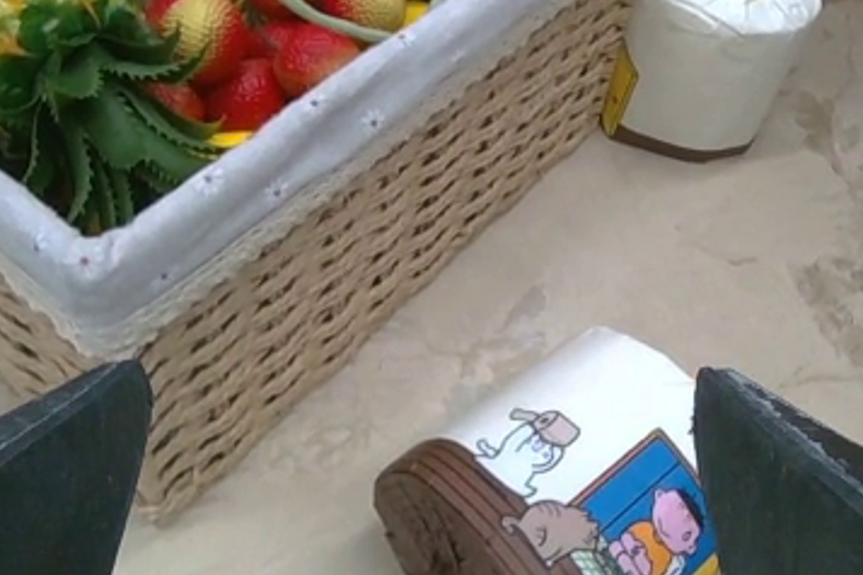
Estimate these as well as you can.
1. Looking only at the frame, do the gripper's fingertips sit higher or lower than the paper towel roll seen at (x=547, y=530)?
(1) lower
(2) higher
(2) higher
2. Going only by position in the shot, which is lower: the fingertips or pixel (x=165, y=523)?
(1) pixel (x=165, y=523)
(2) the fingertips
(1) pixel (x=165, y=523)
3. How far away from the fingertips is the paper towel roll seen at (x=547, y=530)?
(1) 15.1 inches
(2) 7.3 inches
(2) 7.3 inches
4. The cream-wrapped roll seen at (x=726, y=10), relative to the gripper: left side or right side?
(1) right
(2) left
(1) right
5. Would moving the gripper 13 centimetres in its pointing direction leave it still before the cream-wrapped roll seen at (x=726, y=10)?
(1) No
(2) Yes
(2) Yes
